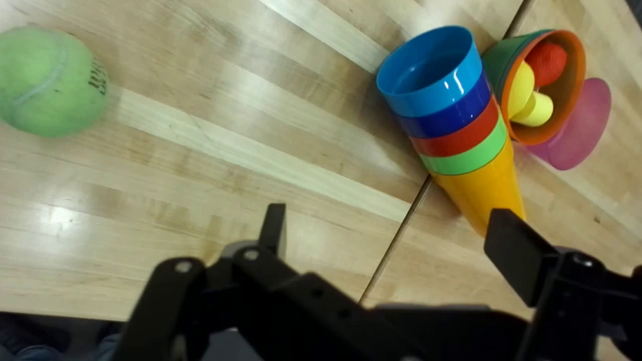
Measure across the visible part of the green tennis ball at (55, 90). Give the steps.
Physical span ~ 6.1 cm
Edges: (55, 29), (55, 136)
Apparent span = 136 - 29 = 107 px
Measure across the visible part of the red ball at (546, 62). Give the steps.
Physical span ~ 4.0 cm
Edges: (531, 68), (567, 54)
Apparent span = sqrt((567 - 531)**2 + (68 - 54)**2) = 39 px
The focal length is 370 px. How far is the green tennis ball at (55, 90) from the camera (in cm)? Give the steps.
Distance = focal length * physical span / apparent span = 370 * 6.1 / 107 = 21.1 cm
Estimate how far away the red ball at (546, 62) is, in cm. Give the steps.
Distance = focal length * physical span / apparent span = 370 * 4.0 / 39 = 37.9 cm
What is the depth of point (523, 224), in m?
0.139
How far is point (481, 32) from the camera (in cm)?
39.7
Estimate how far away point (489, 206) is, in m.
0.392
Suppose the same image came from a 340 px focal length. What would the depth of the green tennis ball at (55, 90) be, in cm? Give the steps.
Distance = focal length * physical span / apparent span = 340 * 6.1 / 107 = 19.4 cm
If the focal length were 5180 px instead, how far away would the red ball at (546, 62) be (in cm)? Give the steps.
Distance = focal length * physical span / apparent span = 5180 * 4.0 / 39 = 531.3 cm
